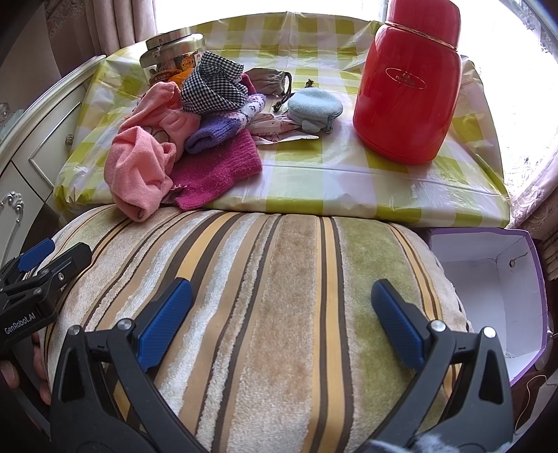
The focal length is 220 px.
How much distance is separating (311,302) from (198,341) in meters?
0.059

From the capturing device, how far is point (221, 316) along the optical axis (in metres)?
0.093

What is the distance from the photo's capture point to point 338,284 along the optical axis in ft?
0.366

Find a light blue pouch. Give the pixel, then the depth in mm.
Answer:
(314,105), 259 mm

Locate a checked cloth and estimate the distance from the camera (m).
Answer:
(215,84), 0.206 m

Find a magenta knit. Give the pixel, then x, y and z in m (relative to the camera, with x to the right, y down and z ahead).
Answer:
[216, 171], at (-0.070, -0.048, 0.218)

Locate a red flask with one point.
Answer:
[408, 84]

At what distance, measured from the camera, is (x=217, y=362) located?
73 mm

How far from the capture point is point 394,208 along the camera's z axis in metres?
0.204

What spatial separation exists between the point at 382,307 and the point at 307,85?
0.420 metres

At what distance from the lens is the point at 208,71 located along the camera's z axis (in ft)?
0.665

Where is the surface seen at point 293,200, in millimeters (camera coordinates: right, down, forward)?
(11, -15, 213)

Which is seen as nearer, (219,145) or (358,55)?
(219,145)

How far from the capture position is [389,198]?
0.692ft

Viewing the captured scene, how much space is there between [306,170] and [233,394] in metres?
0.219

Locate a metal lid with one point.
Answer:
[168,38]

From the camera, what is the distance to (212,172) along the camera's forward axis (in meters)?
0.219

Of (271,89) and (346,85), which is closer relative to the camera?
(271,89)

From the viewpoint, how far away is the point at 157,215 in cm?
17.0

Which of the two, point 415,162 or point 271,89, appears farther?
point 271,89

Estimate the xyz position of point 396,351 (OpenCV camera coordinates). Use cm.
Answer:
(5.4, 6.4, 7.7)

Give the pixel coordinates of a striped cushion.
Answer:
[279,296]

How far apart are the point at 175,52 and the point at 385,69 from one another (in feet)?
1.113
